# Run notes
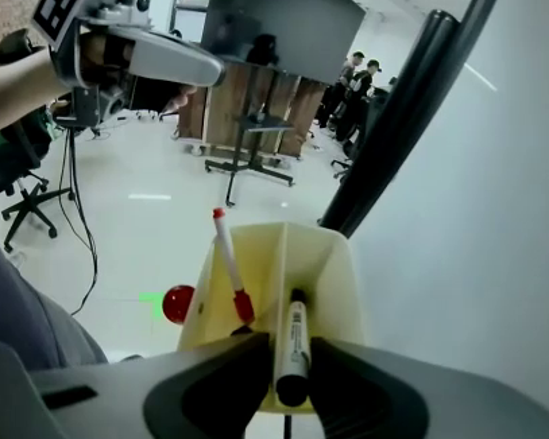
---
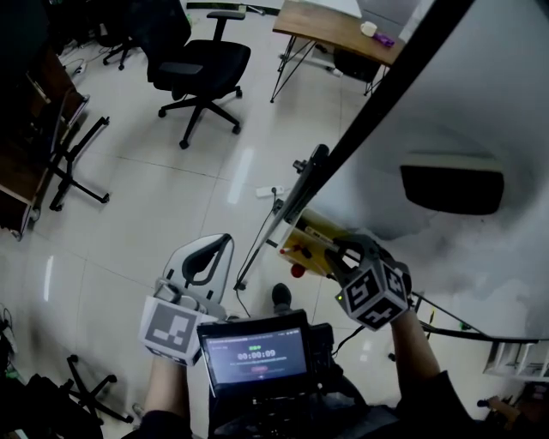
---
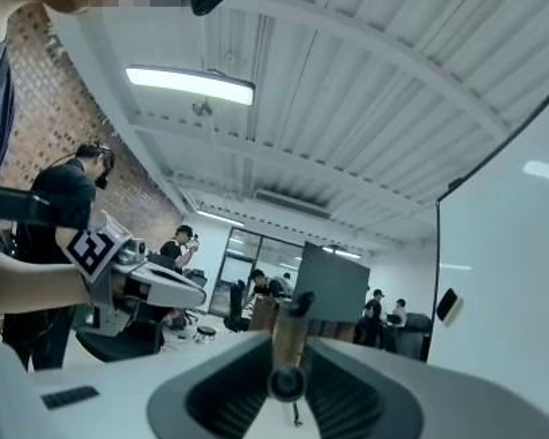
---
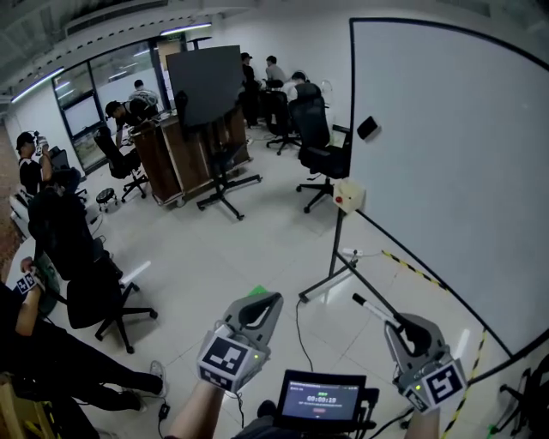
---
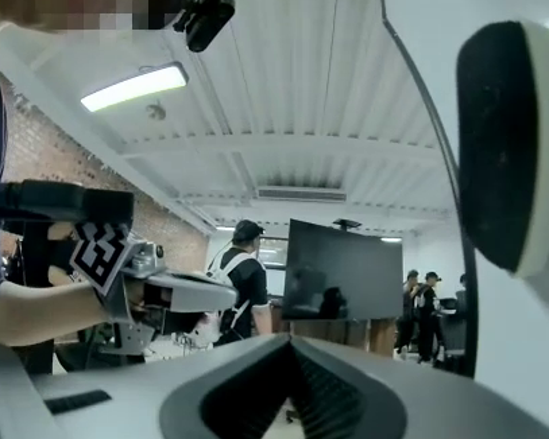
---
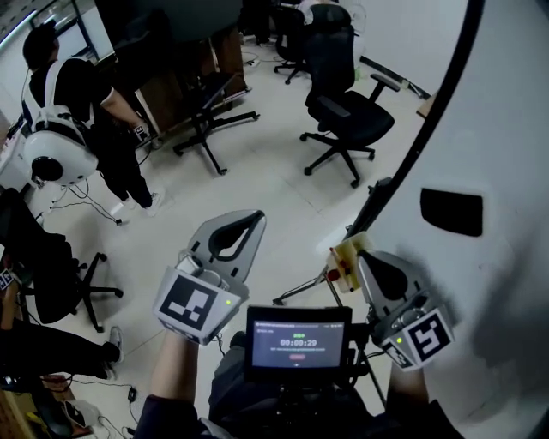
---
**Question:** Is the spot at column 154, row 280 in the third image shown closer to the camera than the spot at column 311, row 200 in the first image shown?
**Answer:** Yep.

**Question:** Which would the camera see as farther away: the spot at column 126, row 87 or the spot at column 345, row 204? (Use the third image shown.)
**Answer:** spot at column 345, row 204

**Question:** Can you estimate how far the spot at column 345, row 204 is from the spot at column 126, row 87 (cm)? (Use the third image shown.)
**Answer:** 386

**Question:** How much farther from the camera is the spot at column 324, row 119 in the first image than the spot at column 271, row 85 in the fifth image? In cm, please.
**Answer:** 212

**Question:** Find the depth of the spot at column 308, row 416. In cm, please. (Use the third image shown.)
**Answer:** 150

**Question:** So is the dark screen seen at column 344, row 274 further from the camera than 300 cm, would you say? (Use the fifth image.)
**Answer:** Nope.

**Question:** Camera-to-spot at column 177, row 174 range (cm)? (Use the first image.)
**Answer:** 183

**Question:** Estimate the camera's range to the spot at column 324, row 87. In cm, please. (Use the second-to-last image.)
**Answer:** 171

